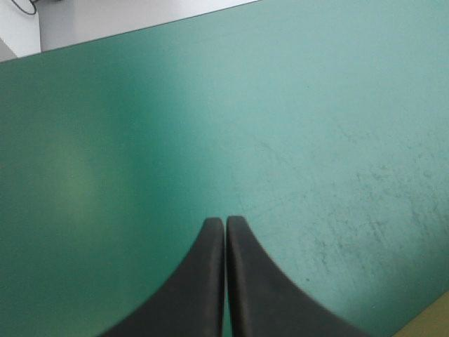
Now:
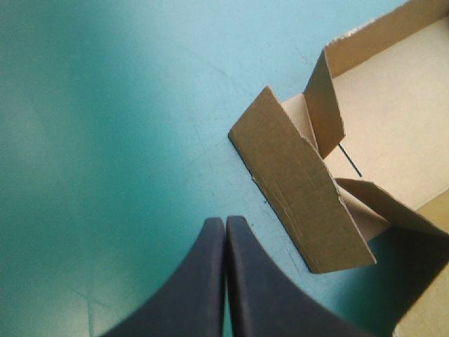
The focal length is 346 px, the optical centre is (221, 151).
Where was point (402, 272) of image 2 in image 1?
out of view
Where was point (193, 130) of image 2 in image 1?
[236, 201]
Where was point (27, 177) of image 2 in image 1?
[78, 239]
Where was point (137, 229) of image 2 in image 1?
hidden
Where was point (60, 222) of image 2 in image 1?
[104, 287]
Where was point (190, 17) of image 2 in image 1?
[238, 95]
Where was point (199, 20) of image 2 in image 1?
[246, 98]
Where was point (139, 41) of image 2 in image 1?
[190, 116]
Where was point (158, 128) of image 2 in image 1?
[203, 197]
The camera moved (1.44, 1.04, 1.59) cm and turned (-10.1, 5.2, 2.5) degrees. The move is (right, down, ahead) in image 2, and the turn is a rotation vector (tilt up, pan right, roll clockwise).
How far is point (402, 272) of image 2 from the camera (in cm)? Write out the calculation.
Same point in image 1: out of view, so can't triangulate
Estimated depth ≈ 36.3 cm
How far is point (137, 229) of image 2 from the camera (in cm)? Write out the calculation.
Same point in image 1: hidden, so can't triangulate
Estimated depth ≈ 37.7 cm
